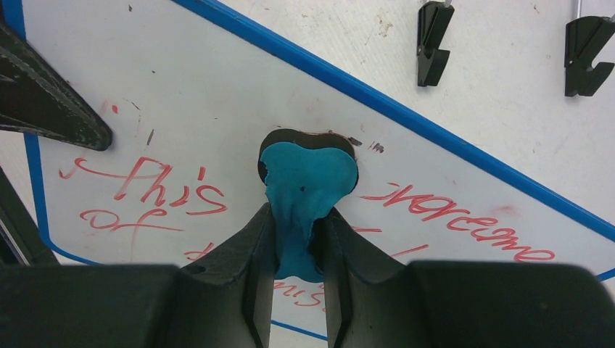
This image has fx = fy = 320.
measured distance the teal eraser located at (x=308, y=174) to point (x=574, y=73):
32 centimetres
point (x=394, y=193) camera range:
15 centimetres
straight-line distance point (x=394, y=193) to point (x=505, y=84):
23 centimetres
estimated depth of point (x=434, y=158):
14 centimetres
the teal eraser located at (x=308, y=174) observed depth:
12 centimetres
